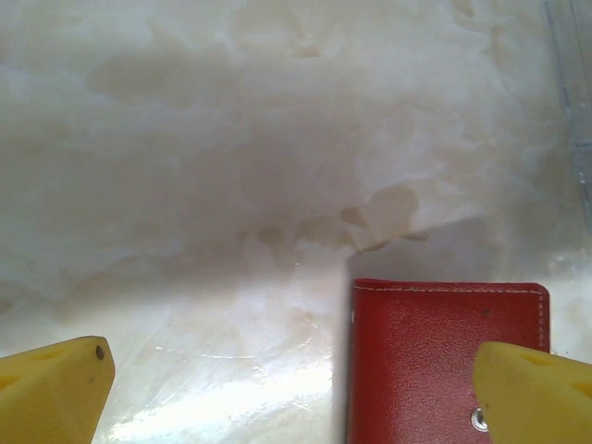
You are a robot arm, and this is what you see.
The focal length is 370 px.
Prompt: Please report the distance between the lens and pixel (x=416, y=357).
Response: About 5.5 in from the camera.

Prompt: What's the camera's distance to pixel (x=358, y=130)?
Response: About 6.2 in from the camera.

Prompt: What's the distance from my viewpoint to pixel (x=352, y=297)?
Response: Somewhere near 6.2 in.

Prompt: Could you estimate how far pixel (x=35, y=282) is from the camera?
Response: Maybe 4.7 in.

